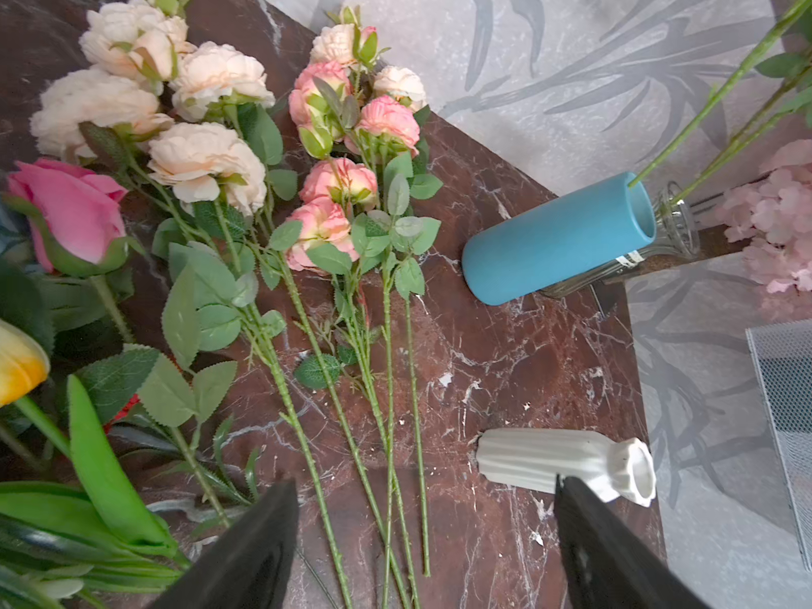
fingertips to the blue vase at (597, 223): 17 cm right; 0 cm up; 27 cm forward
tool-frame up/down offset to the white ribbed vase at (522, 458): 22 cm down
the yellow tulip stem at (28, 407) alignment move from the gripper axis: 20 cm left; 3 cm down
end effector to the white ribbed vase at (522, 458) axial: 20 cm
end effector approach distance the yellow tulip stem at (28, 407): 7 cm
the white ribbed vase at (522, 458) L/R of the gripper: right
